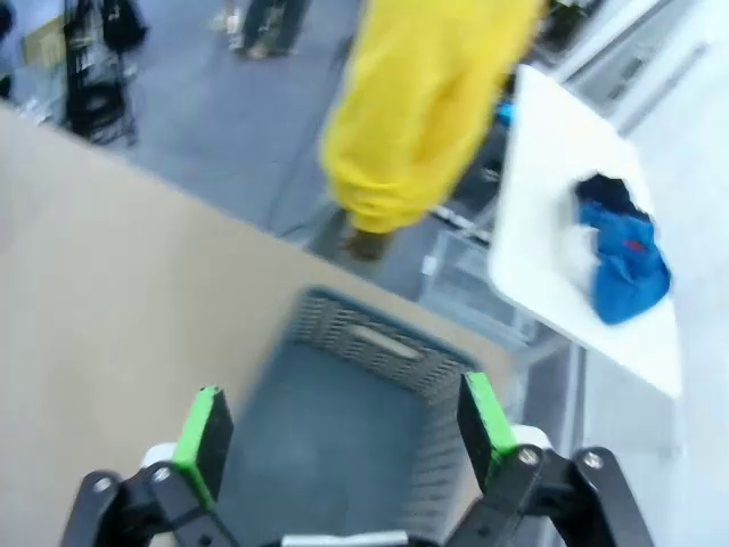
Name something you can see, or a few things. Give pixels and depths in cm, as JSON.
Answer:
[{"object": "white side table", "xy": [541, 215], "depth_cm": 84.4}]

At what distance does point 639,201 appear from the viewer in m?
1.12

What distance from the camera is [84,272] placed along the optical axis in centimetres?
45.7

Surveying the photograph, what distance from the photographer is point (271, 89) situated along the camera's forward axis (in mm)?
2149

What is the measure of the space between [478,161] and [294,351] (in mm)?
1785

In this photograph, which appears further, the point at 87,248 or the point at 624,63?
the point at 624,63

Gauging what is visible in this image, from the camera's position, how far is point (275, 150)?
1901mm

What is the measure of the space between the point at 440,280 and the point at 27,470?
65.44 inches

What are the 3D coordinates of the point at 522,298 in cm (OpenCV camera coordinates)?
(27.6, 2.5, 69.1)

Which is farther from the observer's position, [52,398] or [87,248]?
[87,248]

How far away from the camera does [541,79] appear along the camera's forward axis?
132.6cm

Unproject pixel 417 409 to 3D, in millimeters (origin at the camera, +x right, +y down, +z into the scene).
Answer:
(68, 161, 514)

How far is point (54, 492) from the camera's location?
320 millimetres

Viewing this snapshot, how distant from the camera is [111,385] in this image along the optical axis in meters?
0.41

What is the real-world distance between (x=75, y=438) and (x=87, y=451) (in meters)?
0.02

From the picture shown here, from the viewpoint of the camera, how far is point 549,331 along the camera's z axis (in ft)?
6.37

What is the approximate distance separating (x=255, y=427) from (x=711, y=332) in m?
1.50

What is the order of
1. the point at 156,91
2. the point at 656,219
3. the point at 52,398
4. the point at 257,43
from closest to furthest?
the point at 52,398 < the point at 656,219 < the point at 156,91 < the point at 257,43
